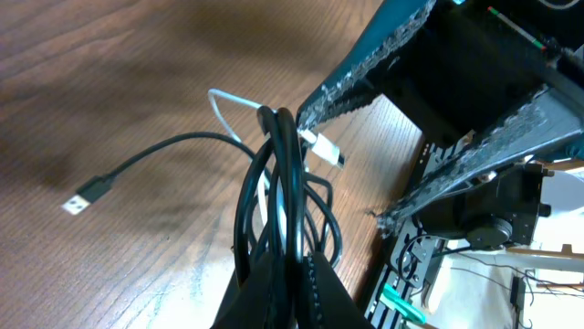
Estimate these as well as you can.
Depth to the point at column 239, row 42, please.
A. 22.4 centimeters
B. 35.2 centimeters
B
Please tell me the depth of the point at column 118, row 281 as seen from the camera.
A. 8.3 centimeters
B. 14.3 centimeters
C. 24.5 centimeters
C
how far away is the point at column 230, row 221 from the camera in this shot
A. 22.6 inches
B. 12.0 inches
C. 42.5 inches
B
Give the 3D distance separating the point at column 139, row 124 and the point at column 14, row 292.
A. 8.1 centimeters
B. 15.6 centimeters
B
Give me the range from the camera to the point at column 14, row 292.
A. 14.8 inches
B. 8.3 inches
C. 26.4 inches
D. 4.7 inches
B
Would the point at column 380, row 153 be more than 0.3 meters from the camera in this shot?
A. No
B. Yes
B
